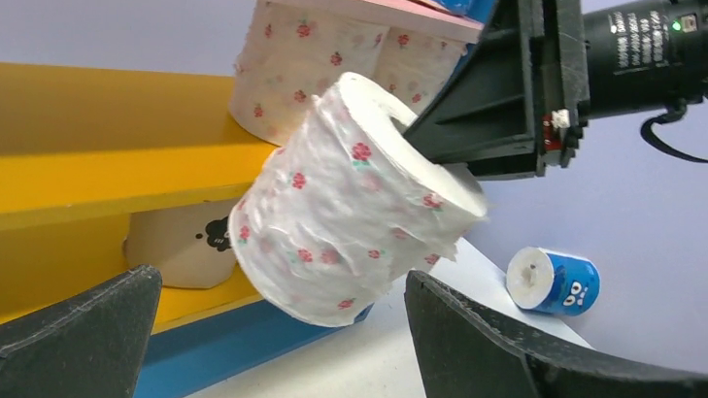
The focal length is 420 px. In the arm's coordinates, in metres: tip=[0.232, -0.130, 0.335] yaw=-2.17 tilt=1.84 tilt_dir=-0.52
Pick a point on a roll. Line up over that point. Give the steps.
Roll: at (350, 215)
Where the gripper would land: (245, 370)
Gap right in the picture ≈ 0.033 m
Gap up in the picture ≈ 0.059 m
Picture right, in the arm's axes = (cos(yaw), sin(yaw)) = (cos(-2.17), sin(-2.17)) = (-0.564, -0.826)
Picture up, in the arm's axes = (-sin(yaw), cos(yaw)) = (0.826, -0.564)
Move = gap right · picture right + gap up · picture up = 0.033 · (-0.564, -0.826) + 0.059 · (0.826, -0.564) = (0.030, -0.061) m
Target = tip + move = (0.232, -0.130) + (0.030, -0.061) = (0.262, -0.191) m
Length of the move = √(0.030² + (-0.061)²) = 0.068 m
Lined up already (within 0.02 m)? 0.068 ≥ 0.02, so no
